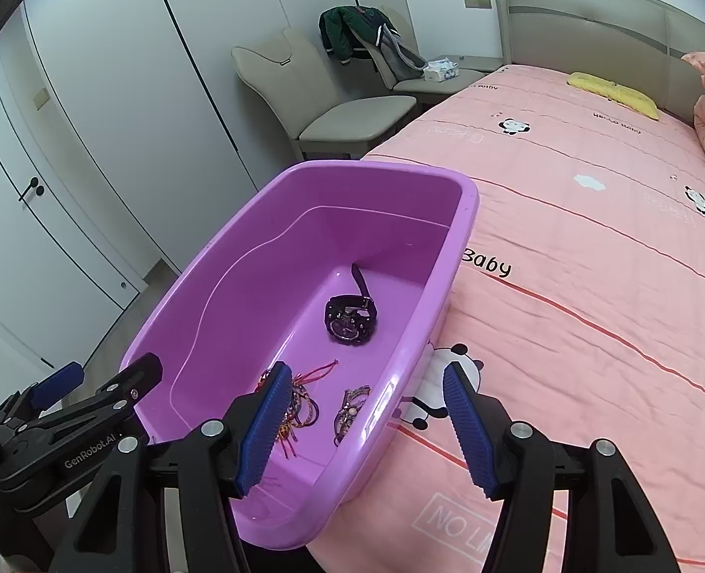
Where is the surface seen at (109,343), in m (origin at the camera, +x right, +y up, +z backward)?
(-1.468, -0.318, -1.368)

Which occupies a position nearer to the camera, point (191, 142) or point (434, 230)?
point (434, 230)

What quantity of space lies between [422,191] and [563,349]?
0.264 metres

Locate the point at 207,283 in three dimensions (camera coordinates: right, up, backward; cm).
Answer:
(-16.3, 0.5, -31.4)

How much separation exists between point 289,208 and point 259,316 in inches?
5.87

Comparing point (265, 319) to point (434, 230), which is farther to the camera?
point (265, 319)

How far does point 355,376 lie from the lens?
37.1cm

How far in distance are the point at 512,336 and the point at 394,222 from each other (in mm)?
209

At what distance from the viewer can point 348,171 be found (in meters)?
0.350

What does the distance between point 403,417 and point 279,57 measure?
4.308 ft

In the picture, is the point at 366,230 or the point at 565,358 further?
the point at 366,230

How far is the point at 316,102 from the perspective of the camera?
1.123 metres

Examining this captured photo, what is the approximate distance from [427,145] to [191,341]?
680mm

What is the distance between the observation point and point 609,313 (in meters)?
0.315

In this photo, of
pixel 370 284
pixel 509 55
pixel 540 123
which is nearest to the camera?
pixel 370 284

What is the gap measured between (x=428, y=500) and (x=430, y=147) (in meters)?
0.730

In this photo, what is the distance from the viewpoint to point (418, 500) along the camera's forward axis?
0.841 ft

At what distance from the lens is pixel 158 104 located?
81.3cm

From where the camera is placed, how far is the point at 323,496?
0.133m

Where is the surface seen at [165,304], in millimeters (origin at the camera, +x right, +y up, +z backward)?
(-194, -16, -272)

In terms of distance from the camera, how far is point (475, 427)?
0.081 metres

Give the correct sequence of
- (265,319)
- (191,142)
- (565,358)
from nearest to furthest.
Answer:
1. (565,358)
2. (265,319)
3. (191,142)

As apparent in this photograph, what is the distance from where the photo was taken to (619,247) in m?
0.375
